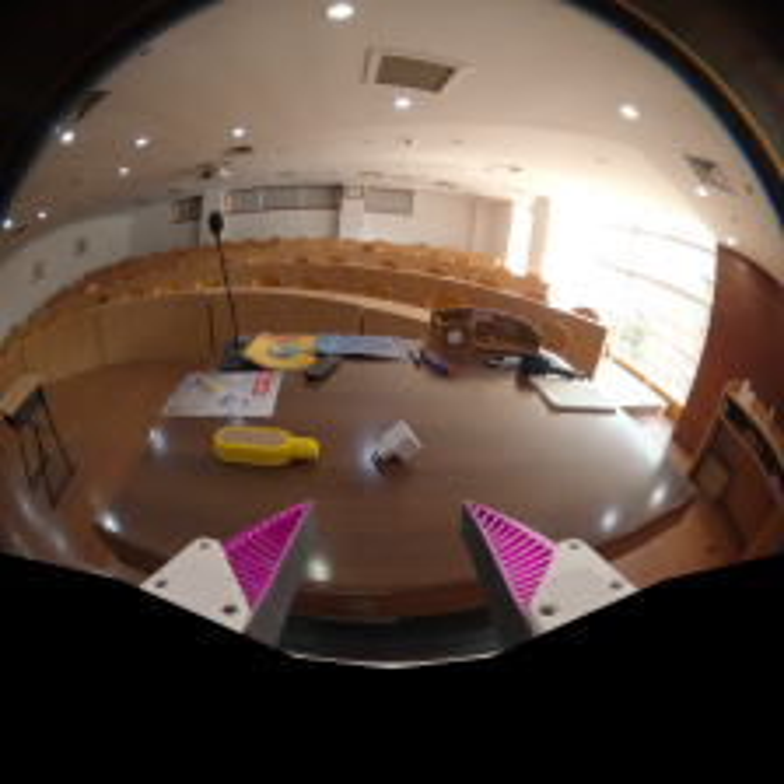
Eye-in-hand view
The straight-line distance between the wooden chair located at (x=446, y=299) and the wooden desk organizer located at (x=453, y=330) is 211.8 cm.
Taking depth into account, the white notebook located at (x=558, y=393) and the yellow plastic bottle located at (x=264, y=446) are 76.3 cm apart.
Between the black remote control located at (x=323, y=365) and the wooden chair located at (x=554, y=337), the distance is 230.1 cm.
